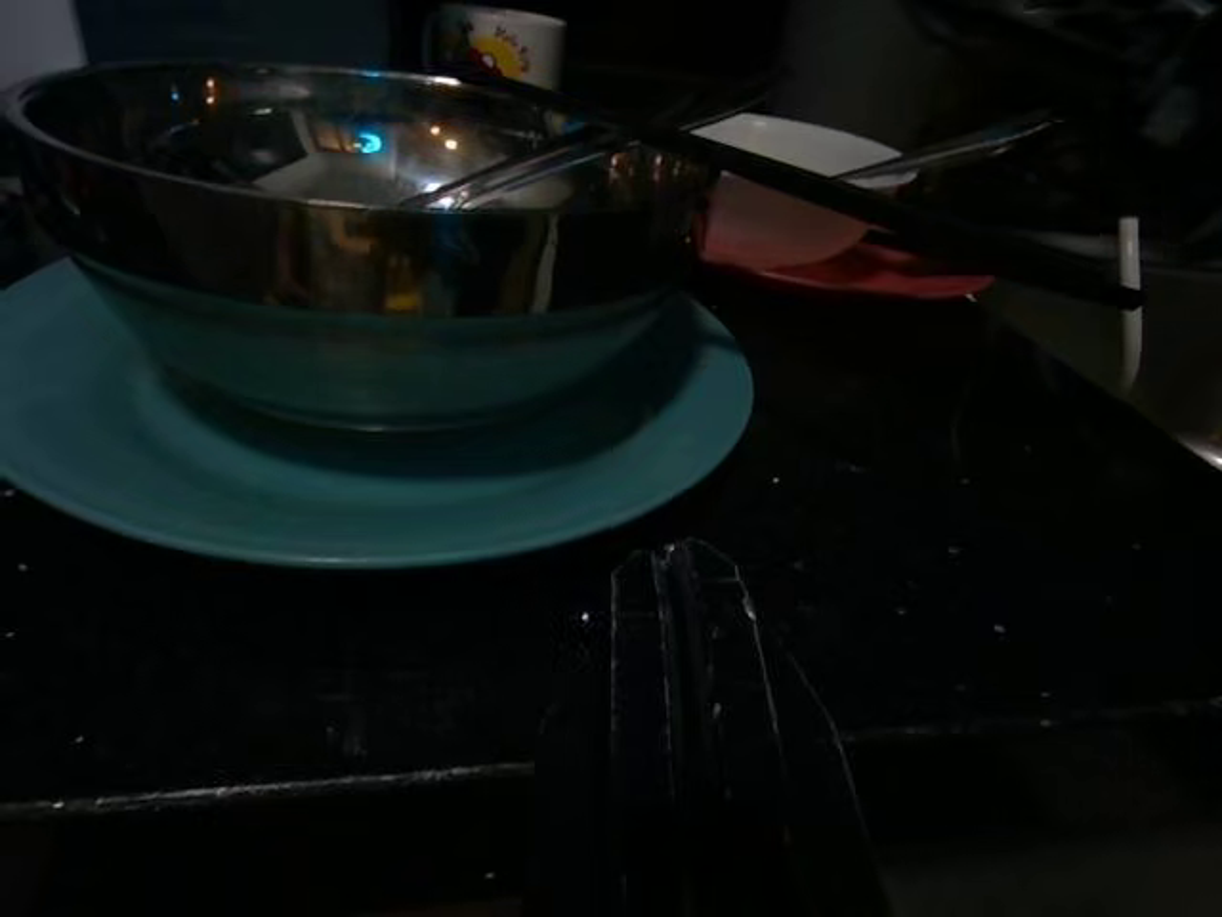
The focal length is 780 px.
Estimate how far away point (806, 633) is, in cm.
17.7
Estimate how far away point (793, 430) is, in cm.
25.1
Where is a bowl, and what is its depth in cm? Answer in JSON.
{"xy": [226, 199], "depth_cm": 14.5}
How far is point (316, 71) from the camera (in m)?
0.25
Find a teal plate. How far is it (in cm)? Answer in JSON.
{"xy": [146, 457], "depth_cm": 18.4}
